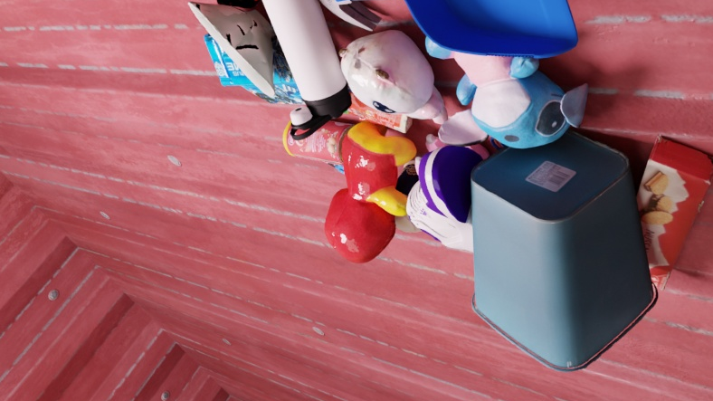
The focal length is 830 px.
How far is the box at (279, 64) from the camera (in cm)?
126.0
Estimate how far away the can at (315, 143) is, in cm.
132.8
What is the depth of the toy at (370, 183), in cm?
123.1
